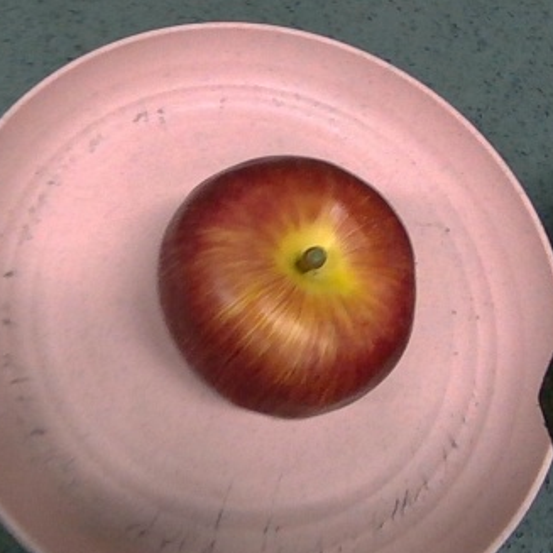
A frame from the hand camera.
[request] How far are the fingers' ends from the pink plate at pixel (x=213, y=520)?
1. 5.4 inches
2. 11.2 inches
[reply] 1
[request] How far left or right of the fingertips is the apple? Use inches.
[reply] right 0.6 inches
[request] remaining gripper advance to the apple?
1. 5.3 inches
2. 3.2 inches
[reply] 2
